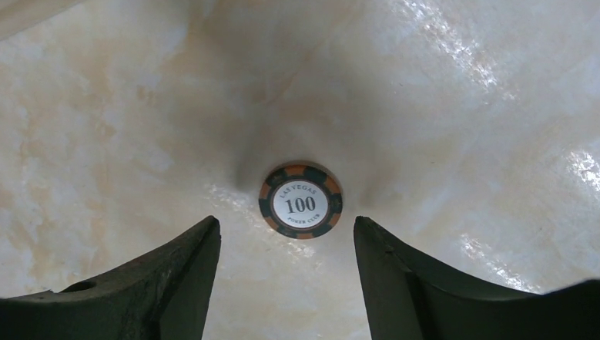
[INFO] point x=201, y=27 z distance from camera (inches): 5.2
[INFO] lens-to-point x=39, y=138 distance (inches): 6.3
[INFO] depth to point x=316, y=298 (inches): 7.4
